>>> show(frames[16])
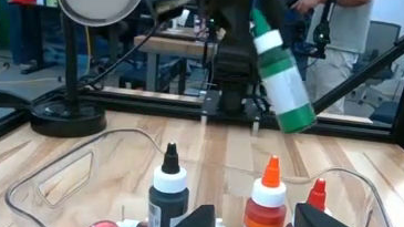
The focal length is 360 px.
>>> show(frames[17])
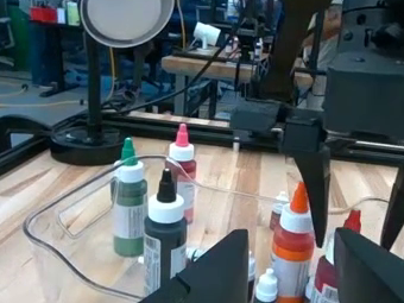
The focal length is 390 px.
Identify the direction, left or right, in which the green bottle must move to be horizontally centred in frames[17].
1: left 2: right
2: right

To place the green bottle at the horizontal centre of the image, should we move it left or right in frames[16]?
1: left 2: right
1: left

